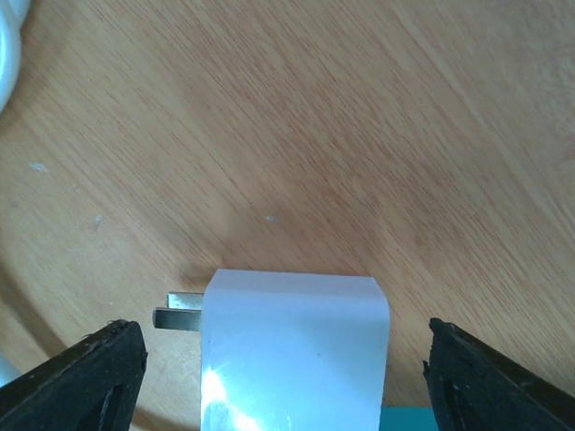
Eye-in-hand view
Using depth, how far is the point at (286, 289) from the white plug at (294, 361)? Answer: 19 mm
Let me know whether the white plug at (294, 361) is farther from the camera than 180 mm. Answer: no
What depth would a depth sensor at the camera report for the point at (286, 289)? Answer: 105 mm
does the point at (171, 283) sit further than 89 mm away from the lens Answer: yes
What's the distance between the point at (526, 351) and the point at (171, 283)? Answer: 124 mm
